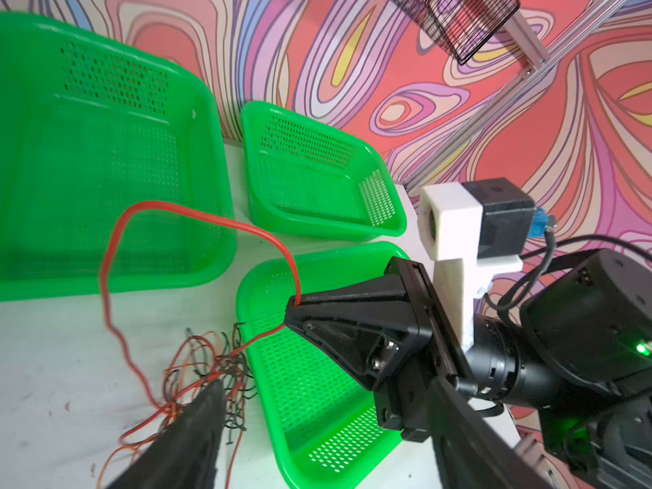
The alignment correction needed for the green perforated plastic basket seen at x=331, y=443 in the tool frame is 0.01 m to the right and 0.31 m down.
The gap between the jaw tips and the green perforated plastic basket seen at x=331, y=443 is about 0.34 m.
